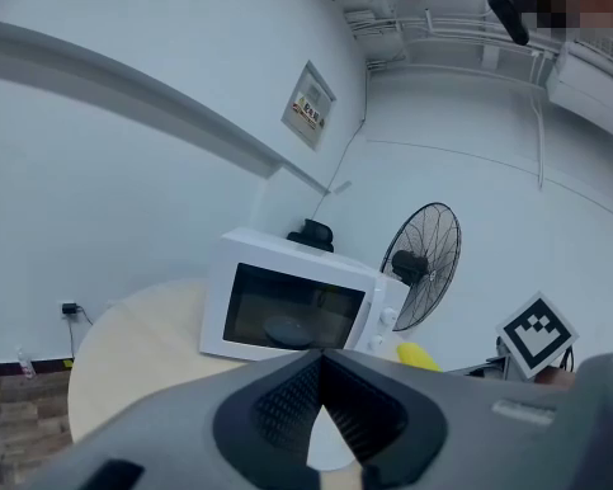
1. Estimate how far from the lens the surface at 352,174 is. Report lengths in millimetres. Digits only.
1806
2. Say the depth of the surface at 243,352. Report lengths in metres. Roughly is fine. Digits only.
0.35
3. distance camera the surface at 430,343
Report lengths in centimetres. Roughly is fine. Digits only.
125
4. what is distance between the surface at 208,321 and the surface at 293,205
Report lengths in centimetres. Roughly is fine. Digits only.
132
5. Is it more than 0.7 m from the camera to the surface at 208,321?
No
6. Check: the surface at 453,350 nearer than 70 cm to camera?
No
